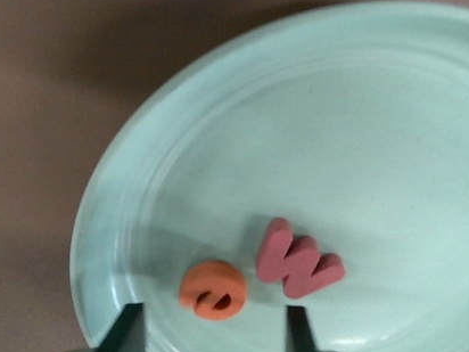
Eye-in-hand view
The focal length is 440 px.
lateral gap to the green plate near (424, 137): 7.4 centimeters right
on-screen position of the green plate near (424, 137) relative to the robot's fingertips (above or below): above
